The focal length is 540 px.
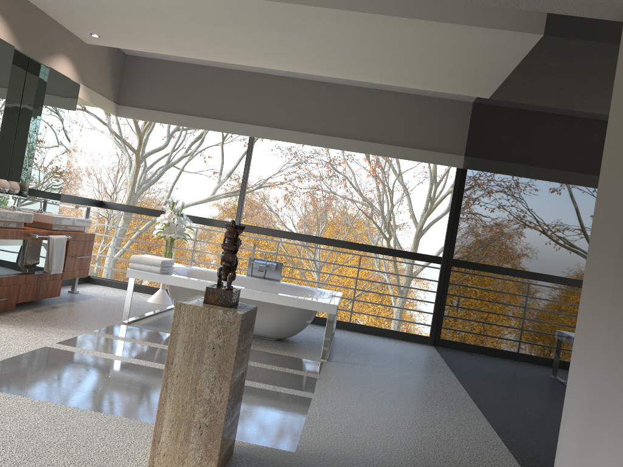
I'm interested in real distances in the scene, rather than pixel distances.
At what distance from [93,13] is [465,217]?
423cm

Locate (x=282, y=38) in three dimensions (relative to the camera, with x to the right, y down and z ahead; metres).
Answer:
(-0.26, -1.71, 4.85)

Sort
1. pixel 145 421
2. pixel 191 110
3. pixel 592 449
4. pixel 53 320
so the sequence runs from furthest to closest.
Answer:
1. pixel 191 110
2. pixel 53 320
3. pixel 145 421
4. pixel 592 449

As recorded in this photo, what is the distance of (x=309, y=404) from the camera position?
11.3ft

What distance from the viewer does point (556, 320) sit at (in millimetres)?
2791

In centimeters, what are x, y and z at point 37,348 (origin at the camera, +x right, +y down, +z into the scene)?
(-188, 82, 369)

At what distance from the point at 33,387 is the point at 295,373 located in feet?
6.11

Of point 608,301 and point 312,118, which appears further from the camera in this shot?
point 312,118

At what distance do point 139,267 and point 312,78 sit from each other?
325cm

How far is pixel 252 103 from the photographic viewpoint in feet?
22.3

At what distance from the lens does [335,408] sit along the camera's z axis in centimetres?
344

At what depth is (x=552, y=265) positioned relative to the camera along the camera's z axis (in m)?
2.99

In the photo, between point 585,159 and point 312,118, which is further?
point 312,118

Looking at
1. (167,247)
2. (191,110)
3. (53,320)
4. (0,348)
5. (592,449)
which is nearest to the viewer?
(592,449)

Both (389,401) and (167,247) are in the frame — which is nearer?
(389,401)

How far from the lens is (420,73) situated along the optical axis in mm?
5198

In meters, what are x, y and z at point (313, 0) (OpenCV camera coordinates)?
(0.01, -1.73, 4.09)

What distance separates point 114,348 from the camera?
4.01 m

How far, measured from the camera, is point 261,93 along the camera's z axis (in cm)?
680

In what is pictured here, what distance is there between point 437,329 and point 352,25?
374cm

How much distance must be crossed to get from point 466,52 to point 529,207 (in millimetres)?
1604

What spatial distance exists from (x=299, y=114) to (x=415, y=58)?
2.22 meters

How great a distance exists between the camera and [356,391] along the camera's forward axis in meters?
3.94
